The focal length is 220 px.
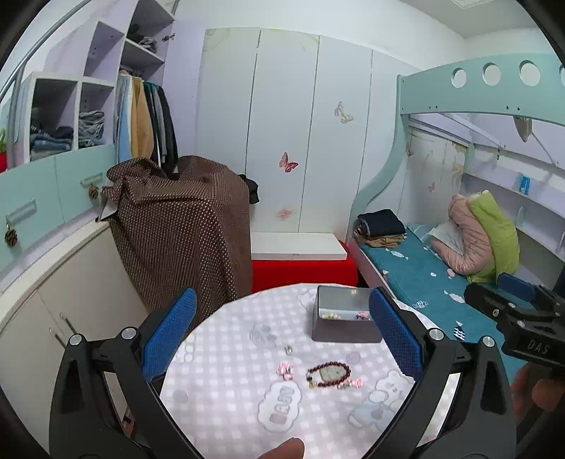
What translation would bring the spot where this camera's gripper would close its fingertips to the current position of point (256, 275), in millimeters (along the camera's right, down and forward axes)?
(-158, 257, 1140)

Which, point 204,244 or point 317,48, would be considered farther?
point 317,48

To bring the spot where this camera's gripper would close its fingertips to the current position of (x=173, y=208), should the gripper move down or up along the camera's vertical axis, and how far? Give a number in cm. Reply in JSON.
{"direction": "up", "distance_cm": 9.7}

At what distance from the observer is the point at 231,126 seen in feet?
4.107

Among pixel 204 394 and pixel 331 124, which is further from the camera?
pixel 331 124

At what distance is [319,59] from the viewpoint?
1.105 metres

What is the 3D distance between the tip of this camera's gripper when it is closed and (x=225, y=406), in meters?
0.263

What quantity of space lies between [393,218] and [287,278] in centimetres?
82.6

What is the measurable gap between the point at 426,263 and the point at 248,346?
49.96 inches

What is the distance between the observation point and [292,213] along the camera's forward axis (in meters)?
1.519

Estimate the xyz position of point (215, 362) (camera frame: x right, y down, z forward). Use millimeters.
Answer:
(-115, 230, 304)

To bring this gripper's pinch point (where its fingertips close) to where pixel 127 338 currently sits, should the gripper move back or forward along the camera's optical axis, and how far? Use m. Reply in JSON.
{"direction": "back", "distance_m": 0.072}

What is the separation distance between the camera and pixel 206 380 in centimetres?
26.8

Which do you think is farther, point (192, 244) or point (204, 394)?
point (192, 244)

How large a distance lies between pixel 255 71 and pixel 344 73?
592 mm

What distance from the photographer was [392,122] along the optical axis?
1.292 metres

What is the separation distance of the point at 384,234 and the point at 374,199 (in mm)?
315

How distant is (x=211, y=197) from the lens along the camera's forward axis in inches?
27.71

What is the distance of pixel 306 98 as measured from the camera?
1.217m

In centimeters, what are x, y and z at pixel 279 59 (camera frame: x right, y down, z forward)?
(-2.1, -108.1, 109.3)

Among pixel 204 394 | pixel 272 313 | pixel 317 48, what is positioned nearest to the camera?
pixel 204 394

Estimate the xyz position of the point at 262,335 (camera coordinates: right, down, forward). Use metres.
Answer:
(-0.038, 0.205, 0.373)

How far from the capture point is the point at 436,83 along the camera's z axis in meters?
0.785

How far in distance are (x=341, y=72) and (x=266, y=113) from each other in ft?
1.974

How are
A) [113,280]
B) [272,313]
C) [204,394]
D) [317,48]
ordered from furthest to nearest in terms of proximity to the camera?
[317,48] → [113,280] → [272,313] → [204,394]

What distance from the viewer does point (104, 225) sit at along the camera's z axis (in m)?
0.613

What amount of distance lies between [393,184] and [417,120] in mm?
547
